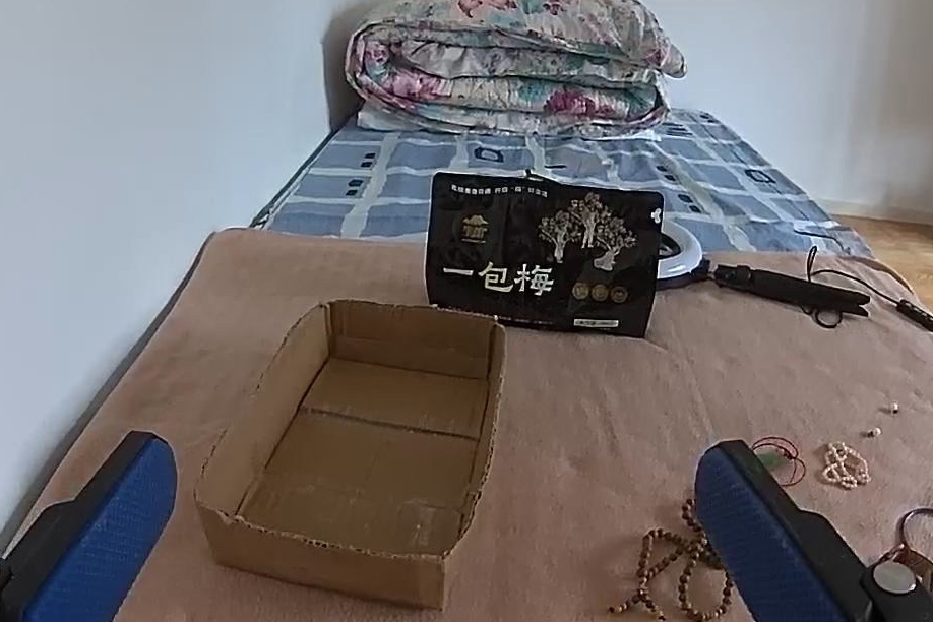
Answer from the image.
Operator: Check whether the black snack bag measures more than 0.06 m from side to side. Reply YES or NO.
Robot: YES
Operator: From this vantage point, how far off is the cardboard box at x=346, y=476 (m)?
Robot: 0.439
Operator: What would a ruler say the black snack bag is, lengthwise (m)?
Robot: 0.231
